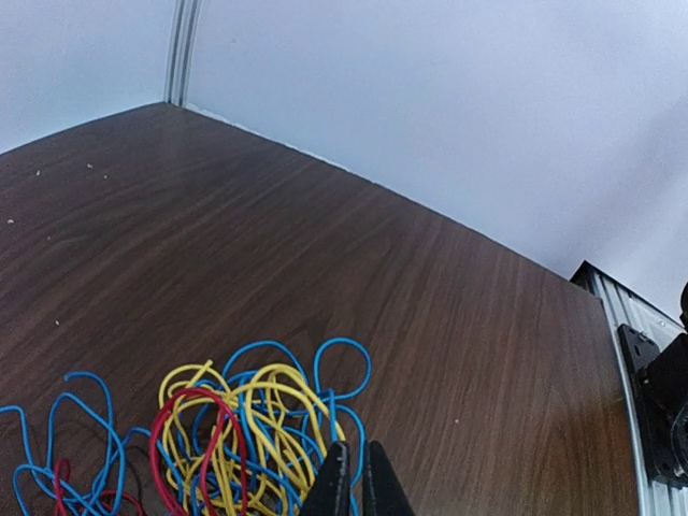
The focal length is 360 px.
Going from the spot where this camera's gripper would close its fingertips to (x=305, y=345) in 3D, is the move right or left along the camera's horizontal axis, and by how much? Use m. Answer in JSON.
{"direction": "left", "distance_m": 0.030}

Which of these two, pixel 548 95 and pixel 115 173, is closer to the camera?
pixel 115 173

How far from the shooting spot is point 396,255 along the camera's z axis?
1.053ft

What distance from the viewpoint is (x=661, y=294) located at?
40.6 centimetres

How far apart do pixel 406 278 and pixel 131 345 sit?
213 mm

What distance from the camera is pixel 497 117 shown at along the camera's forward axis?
1.291 feet

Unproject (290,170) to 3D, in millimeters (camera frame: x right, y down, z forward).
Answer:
(-71, -112, 399)

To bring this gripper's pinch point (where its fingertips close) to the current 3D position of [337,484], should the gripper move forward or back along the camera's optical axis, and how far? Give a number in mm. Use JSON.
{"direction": "back", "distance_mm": 24}

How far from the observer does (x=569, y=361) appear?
0.273m

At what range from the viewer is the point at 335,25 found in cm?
40.3

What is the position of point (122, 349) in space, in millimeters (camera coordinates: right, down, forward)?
(-130, 46, 172)

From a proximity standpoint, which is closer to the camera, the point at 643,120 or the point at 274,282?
the point at 274,282

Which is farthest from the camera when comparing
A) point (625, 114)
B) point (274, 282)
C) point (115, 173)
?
point (625, 114)

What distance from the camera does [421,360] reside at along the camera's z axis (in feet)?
0.766

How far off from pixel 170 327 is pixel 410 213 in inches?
11.05

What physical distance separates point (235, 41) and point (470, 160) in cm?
39.2

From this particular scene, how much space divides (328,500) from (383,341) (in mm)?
176

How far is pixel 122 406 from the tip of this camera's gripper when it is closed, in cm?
13.1

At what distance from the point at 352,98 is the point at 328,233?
0.239 meters

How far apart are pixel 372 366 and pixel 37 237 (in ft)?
0.896

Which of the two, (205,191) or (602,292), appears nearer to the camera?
(205,191)

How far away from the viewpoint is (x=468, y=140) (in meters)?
0.423

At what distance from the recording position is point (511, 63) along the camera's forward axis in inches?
13.90

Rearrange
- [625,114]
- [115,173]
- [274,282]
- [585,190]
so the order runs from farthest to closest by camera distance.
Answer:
[585,190]
[625,114]
[115,173]
[274,282]

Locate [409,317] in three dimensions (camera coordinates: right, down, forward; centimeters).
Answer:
(4.1, 3.6, 26.2)

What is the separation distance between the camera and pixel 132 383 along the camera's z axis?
160 mm

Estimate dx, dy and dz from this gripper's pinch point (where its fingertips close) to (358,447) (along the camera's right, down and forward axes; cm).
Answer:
(0.2, 4.0, 8.0)
